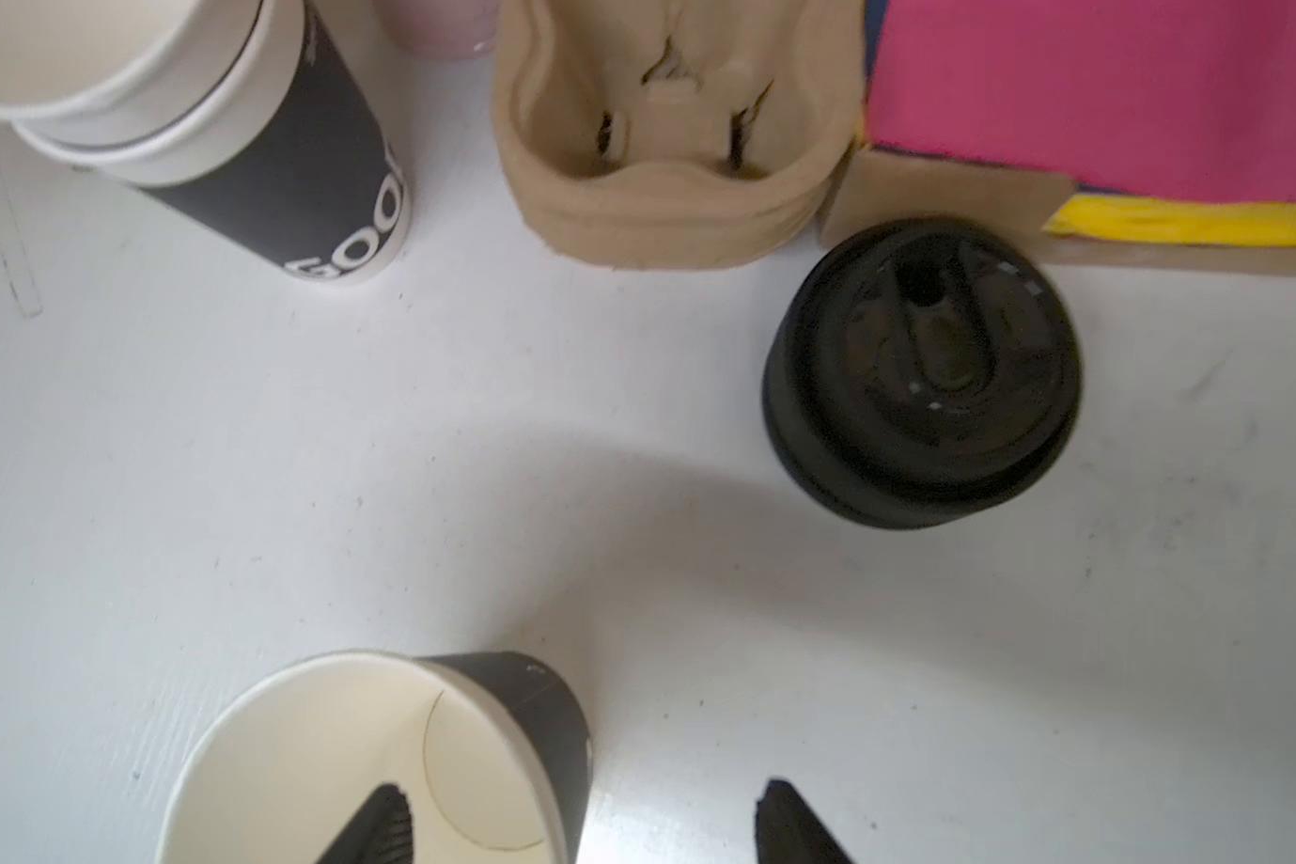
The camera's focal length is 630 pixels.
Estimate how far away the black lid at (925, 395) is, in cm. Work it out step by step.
Physical size ≈ 8.6 cm
Edges: (870, 230), (965, 514)
Size in pixels = sqrt((965 - 870)^2 + (514 - 230)^2) = 299 px
Depth = focal length * physical size / size in pixels = 630 * 8.6 / 299 = 18.1 cm
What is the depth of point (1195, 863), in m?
0.190
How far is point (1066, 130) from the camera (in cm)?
17.9
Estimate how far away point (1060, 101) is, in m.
0.180
